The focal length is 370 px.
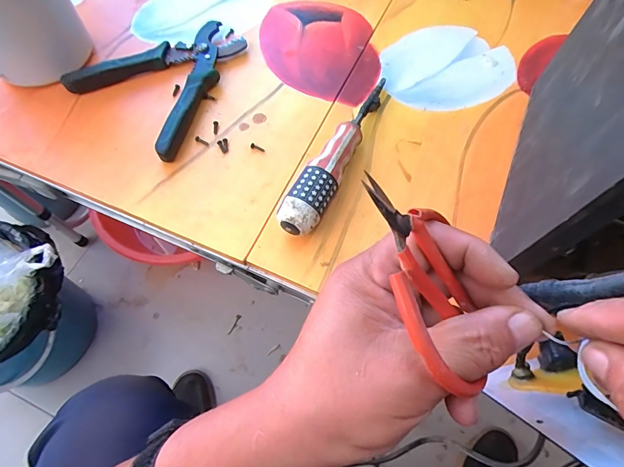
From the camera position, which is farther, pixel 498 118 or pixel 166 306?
pixel 166 306

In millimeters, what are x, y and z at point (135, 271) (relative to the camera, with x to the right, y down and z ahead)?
(-406, 88, 853)

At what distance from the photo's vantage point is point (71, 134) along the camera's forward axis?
13.48 inches

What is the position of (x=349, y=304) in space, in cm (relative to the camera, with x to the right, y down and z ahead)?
(1.7, 3.1, 16.4)

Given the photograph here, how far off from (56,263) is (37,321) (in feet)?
0.32

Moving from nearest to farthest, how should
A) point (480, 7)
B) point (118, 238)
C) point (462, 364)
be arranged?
point (462, 364) → point (480, 7) → point (118, 238)

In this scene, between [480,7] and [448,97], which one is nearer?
[448,97]

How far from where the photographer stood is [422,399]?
14.8 centimetres

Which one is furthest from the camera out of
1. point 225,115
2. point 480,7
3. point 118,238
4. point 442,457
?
point 118,238

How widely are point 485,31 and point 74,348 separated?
2.820 feet

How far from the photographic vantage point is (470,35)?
1.319 feet

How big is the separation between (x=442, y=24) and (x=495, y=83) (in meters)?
0.10

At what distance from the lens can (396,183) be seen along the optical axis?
32.1 centimetres

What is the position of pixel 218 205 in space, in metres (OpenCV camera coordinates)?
(-0.079, -0.023, 0.313)

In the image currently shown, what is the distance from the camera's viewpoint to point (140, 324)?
80.8cm

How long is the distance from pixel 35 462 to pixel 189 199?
24.9 cm

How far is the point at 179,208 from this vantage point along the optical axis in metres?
0.31

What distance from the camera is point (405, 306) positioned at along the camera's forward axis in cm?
14.0

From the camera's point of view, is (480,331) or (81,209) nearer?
(480,331)

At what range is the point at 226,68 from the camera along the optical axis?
1.221 ft

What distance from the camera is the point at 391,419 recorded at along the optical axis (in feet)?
0.48

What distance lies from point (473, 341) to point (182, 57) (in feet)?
1.18

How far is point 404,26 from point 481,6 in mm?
99
